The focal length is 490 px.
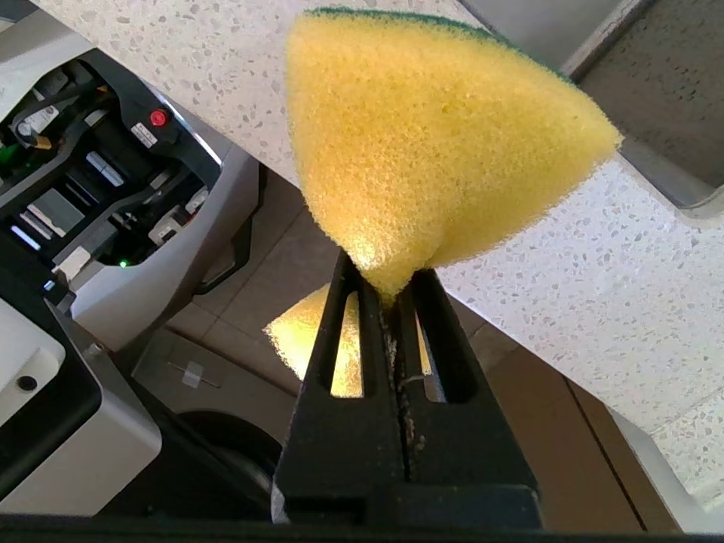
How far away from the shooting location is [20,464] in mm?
309

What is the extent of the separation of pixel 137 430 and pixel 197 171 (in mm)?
797

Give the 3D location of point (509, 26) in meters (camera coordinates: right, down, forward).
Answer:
(0.125, -0.208, 0.417)

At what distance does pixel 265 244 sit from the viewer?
1.468m

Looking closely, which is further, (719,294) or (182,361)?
(182,361)

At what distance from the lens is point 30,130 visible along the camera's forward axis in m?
0.999

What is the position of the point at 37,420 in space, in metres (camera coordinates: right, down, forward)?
(-0.218, 0.100, 0.312)

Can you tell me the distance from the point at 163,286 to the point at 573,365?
1048 millimetres

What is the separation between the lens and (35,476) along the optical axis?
12.27 inches

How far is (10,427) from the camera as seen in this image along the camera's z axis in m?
0.310

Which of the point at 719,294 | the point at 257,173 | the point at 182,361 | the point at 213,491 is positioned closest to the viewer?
the point at 719,294

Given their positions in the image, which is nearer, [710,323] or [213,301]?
[710,323]

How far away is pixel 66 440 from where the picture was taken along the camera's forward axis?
31.4 centimetres

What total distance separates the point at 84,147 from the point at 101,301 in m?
0.360

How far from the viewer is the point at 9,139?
101.8cm

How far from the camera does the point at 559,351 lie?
0.939 feet

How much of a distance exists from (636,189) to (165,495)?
1.192 feet

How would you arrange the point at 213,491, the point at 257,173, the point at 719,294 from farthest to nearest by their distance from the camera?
the point at 257,173, the point at 213,491, the point at 719,294

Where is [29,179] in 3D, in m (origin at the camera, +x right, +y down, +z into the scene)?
(-0.618, -0.170, 0.864)

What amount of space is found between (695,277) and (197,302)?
4.690ft

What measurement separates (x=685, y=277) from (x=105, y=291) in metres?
1.163

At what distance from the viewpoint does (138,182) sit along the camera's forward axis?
1.039 metres
